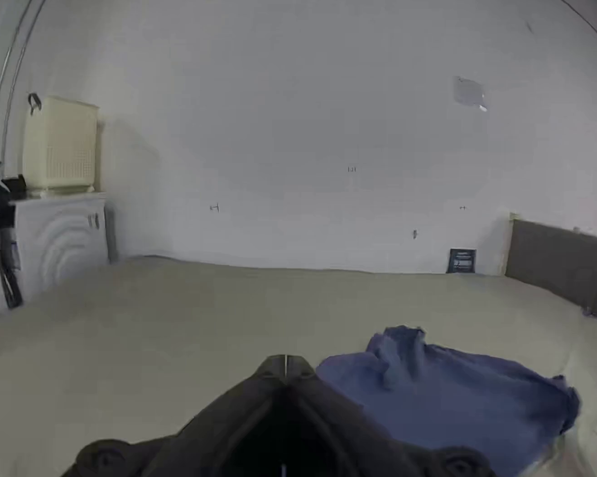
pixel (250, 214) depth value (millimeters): 1180
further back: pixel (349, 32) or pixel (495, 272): pixel (495, 272)
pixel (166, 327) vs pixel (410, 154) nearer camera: pixel (166, 327)
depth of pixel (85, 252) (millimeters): 928
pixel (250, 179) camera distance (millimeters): 1156
